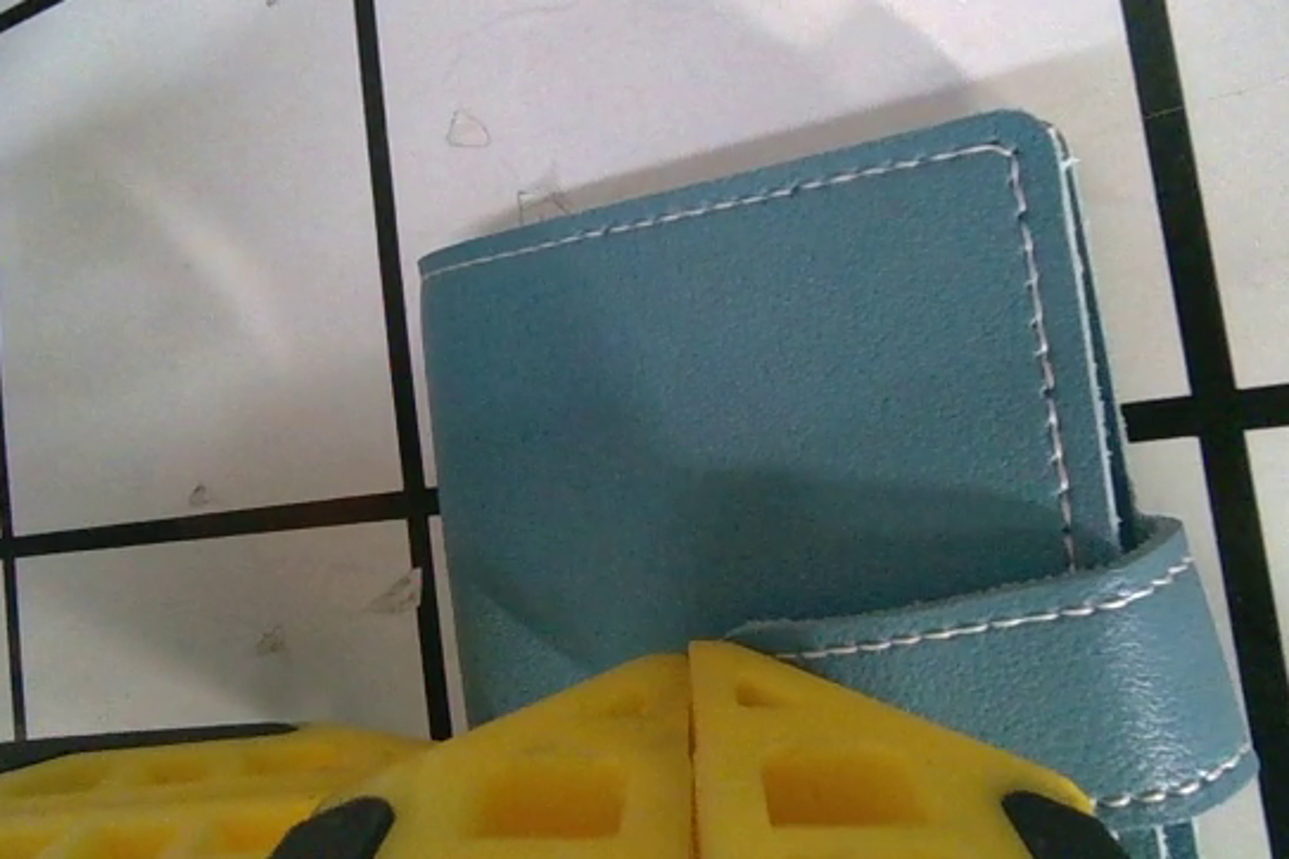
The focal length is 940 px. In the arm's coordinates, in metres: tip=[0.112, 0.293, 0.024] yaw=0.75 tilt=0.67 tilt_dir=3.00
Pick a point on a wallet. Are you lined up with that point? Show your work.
Wallet: at (791, 411)
Spot straight below the gripper: (761, 660)
Offset right in the picture ≈ 0.010 m
Offset up in the picture ≈ 0.030 m
Picture right, in the arm's axes = (cos(yaw), sin(yaw)) = (cos(0.75), sin(0.75)) = (0.732, 0.682)
Picture up, in the arm's axes = (-sin(yaw), cos(yaw)) = (-0.682, 0.732)
Move = offset right * picture right + offset up * picture up = 0.010 * (0.732, 0.682) + 0.030 * (-0.682, 0.732) = (-0.013, 0.029) m
Goal = tip + move = (0.112, 0.293) + (-0.013, 0.029) = (0.099, 0.322) m
Distance to move = sqrt((-0.013)^2 + 0.029^2) = 0.032 m
Lined up (within 0.02 m)? 0.032 >= 0.02, so no
